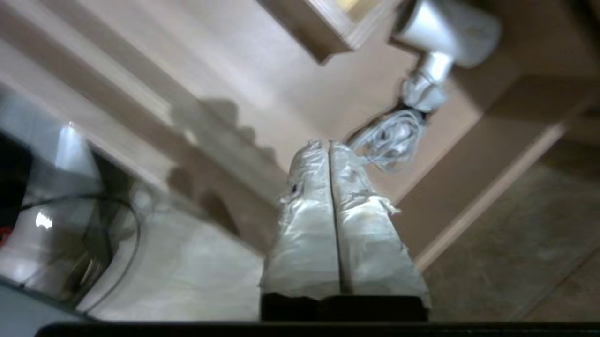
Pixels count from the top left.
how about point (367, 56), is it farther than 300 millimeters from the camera Yes.
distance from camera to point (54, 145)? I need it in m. 0.405 meters.
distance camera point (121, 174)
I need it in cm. 50.3 centimeters.
